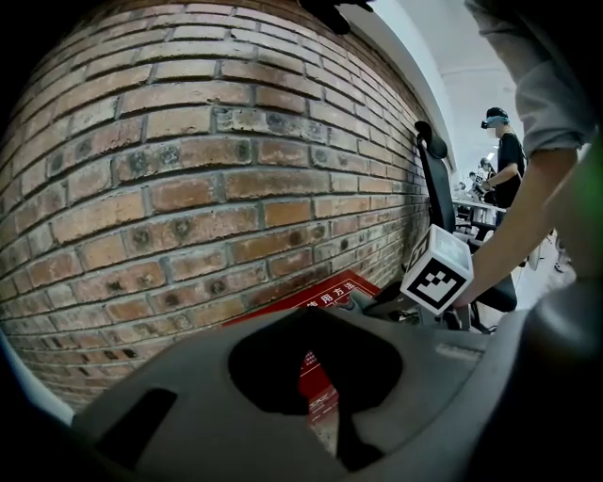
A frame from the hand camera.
Operator: How far is the surface at (190, 225) from where the picture was taken (inches)?
Robot: 7.8
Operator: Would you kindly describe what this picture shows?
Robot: A wide-angle view from a gripper shows a brick wall, a red sign with white writing, a person's arm beside a white cube with a black-and-white marker, and another person wearing a headset in the background.
Operator: So how far away from us is the surface at (350, 259) in this picture (inches)?
Robot: 18.2
Operator: The point located at (330, 291) is how far from the camera (inches)?
Robot: 13.0
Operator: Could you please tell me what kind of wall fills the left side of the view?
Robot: It is a brick wall in reddish-brown and tan tones.
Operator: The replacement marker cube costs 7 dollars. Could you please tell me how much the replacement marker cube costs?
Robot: The replacement marker cube costs 7 dollars.
Operator: Can you see whether the surface at (202, 231) or the surface at (255, 325) is farther from the camera?
Robot: surface at (202, 231)
